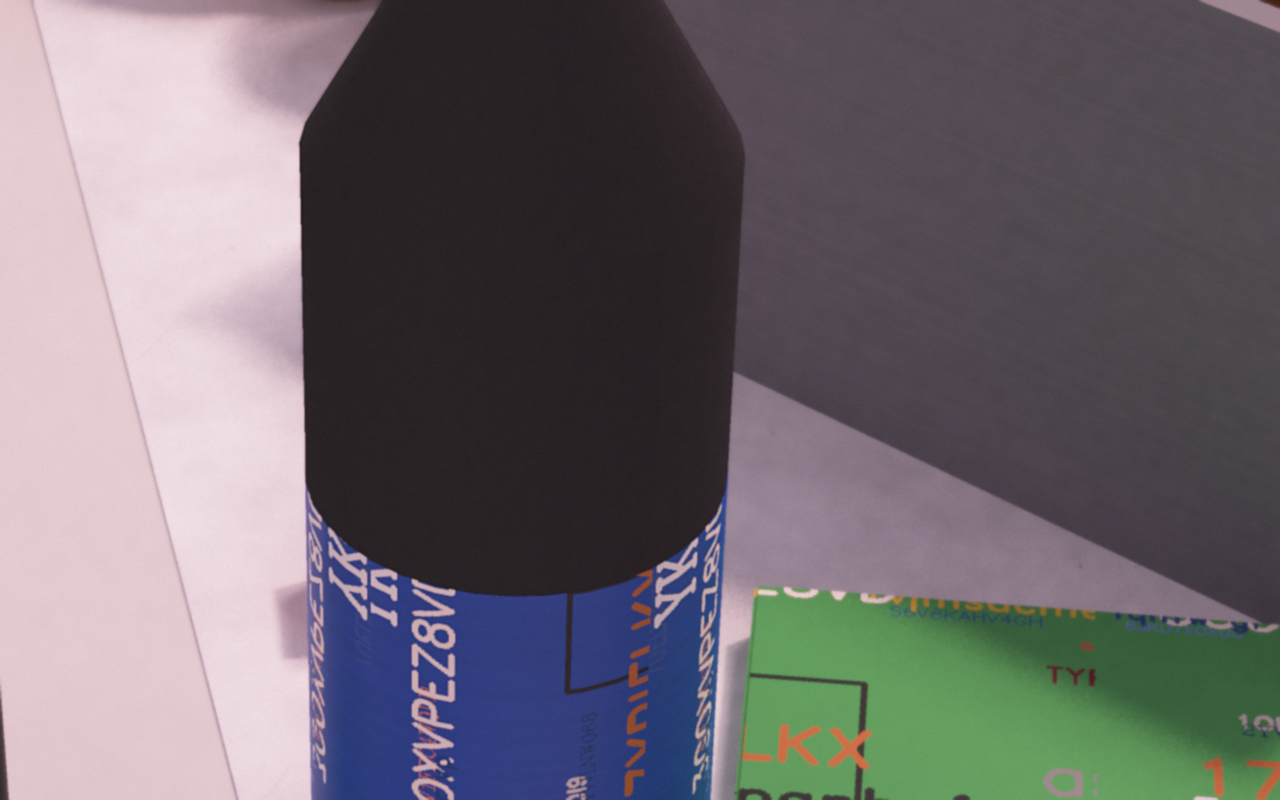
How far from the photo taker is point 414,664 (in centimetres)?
85.0

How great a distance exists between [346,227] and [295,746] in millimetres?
262

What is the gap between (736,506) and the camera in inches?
44.00

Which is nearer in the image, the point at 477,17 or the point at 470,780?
the point at 477,17

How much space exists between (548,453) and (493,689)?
0.060 m

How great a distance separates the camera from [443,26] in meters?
0.787

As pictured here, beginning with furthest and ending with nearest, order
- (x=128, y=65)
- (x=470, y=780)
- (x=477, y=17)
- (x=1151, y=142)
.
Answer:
(x=128, y=65) > (x=1151, y=142) > (x=470, y=780) > (x=477, y=17)

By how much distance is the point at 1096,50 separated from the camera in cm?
103.2

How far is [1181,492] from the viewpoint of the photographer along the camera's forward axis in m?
1.081

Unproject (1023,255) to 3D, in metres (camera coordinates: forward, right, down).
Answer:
(1.079, 0.099, -0.037)

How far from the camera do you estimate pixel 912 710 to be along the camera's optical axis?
40.36 inches

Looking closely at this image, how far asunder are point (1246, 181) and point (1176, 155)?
0.066 ft

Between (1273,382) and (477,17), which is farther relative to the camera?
(1273,382)

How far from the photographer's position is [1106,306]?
3.506ft

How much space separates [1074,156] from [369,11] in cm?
33.9

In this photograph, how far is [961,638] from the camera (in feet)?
3.440

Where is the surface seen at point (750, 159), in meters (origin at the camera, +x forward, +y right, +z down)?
(1.126, 0.030, -0.065)

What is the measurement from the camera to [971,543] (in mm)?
1108

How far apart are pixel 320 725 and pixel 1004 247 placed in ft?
0.903

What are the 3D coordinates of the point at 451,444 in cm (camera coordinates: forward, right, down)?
(81.4, -3.7, 0.9)

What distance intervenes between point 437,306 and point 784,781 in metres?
0.244

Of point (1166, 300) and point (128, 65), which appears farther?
point (128, 65)

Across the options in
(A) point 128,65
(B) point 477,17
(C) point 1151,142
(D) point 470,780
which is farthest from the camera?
(A) point 128,65
